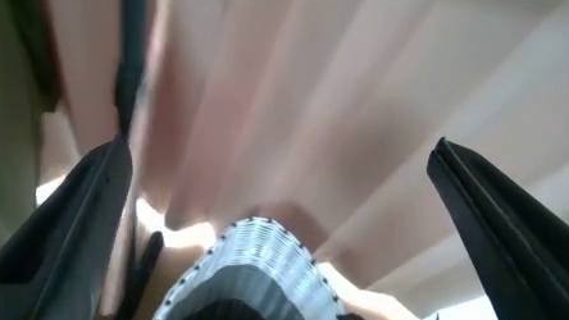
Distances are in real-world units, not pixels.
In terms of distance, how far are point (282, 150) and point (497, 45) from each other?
36.2 cm

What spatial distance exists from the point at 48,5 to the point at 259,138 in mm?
369

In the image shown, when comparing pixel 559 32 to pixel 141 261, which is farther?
pixel 141 261

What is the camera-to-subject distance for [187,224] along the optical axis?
3.673ft

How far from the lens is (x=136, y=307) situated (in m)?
1.019

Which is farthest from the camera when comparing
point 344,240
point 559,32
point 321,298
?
point 344,240

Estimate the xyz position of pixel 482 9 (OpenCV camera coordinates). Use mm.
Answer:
(211, -161, 468)

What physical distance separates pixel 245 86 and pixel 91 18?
225mm

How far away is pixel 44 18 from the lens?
53.4 centimetres

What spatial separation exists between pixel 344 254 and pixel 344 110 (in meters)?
0.517

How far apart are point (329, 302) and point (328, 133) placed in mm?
275

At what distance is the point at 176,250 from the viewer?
1130mm

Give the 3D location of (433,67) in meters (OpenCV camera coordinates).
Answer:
(0.186, -0.116, 0.542)

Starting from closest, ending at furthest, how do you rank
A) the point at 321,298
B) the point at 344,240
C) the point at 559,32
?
the point at 559,32 < the point at 321,298 < the point at 344,240

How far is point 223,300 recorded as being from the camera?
94.6 cm

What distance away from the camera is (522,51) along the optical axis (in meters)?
0.509

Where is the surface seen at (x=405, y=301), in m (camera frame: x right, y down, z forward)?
(0.340, 0.401, 1.201)

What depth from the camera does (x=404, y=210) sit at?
0.832m

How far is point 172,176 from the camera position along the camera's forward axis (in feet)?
2.971

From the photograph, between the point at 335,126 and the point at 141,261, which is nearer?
the point at 335,126

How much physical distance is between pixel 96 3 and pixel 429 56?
41.7cm

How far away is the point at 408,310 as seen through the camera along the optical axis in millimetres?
1244

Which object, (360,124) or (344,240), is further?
(344,240)
